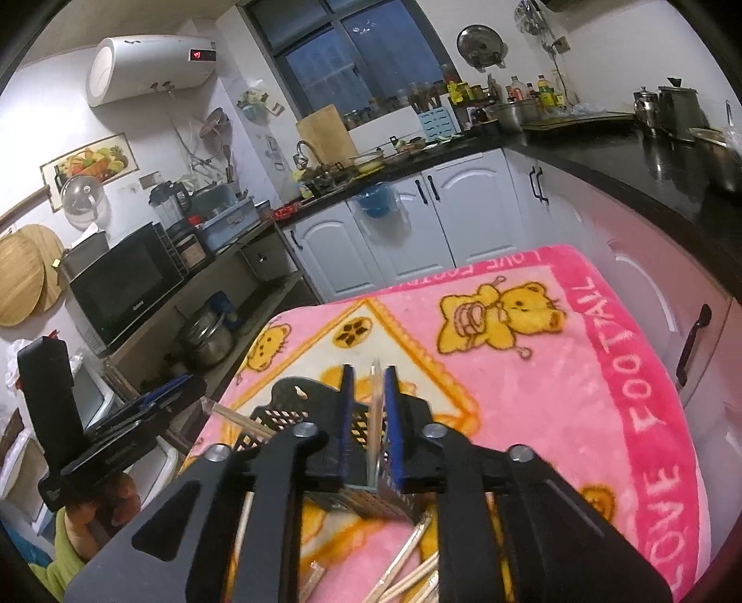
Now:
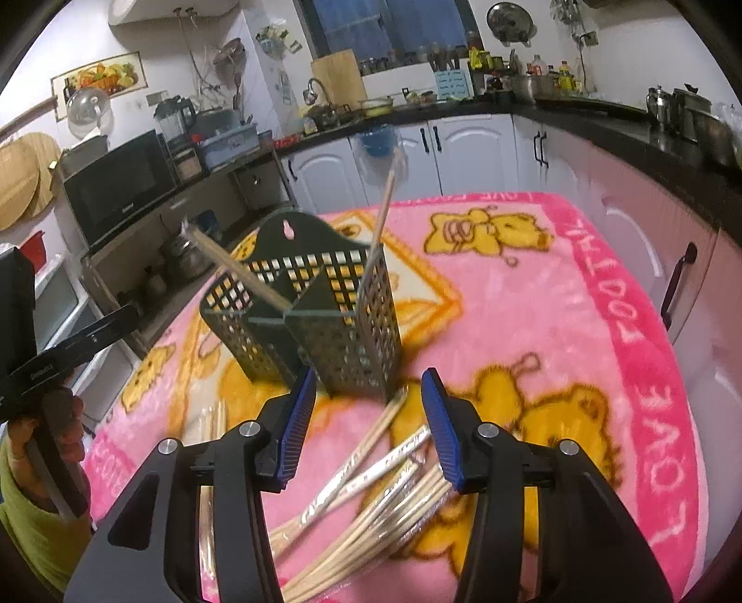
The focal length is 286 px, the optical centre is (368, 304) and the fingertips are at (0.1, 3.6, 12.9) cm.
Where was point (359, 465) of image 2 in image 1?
[396, 576]
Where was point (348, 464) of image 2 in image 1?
[387, 575]
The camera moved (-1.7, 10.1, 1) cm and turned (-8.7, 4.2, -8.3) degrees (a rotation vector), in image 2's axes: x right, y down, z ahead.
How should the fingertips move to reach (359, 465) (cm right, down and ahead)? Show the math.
In image 1: (396, 576)
Lens distortion: too large to triangulate
Depth ≈ 20.6 cm
Right of the camera ≈ -0.7 cm
Down from the camera ≈ 13.2 cm
From the fingertips = (right, down, depth) − fingertips = (-0.7, 13.2, 20.6) − (0.1, 3.6, 12.9) = (-0.8, 9.6, 7.7) cm
Is that point where the fingertips would close? no
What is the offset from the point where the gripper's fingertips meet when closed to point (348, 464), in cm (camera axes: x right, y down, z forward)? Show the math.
In image 1: (387, 575)
Lens distortion: too large to triangulate
Depth ≈ 20.7 cm
Right of the camera ≈ -1.6 cm
Down from the camera ≈ 13.1 cm
From the fingertips = (right, down, depth) − fingertips = (-1.6, 13.1, 20.7) − (0.1, 3.6, 12.9) = (-1.7, 9.5, 7.8) cm
Is that point where the fingertips would close? no
